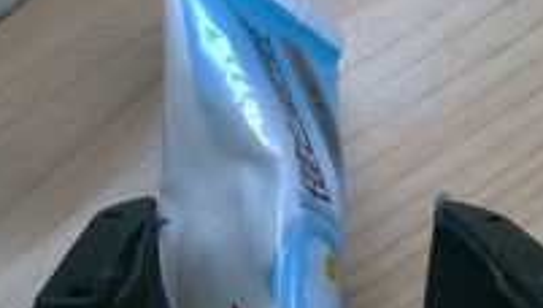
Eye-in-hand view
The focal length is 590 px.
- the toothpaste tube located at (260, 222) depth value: 94mm
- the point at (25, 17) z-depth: 153mm
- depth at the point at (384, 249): 134mm
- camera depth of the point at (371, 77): 149mm
